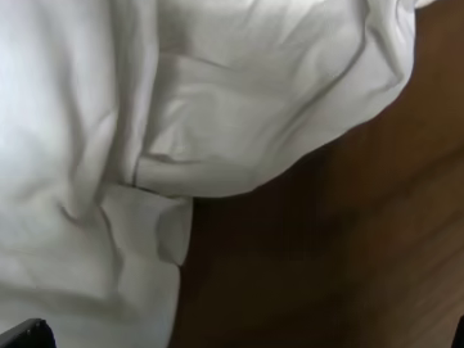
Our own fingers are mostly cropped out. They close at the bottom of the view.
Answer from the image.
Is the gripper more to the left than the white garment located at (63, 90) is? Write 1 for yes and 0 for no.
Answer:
0
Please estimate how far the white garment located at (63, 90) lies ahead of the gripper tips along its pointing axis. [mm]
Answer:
Around 99 mm.
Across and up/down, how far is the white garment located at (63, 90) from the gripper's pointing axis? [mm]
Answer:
Left by 73 mm / up by 35 mm.
